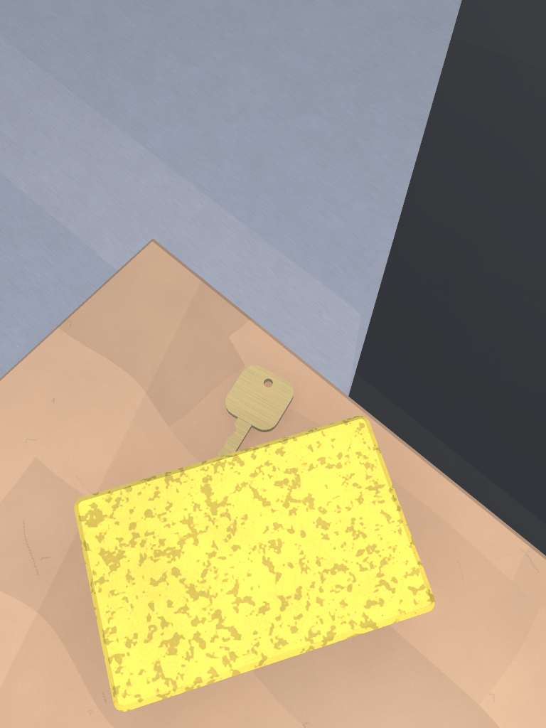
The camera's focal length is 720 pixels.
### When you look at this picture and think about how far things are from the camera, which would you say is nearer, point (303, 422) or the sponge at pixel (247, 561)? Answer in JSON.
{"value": "sponge at pixel (247, 561)"}

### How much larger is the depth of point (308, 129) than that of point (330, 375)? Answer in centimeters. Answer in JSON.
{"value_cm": 20.0}

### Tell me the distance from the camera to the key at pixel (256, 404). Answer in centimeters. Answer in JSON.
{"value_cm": 31.0}

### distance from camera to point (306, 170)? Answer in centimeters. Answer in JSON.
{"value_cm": 145.0}

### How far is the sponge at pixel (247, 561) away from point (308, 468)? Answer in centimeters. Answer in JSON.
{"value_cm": 4.0}

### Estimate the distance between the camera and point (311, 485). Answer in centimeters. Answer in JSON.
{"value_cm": 26.5}

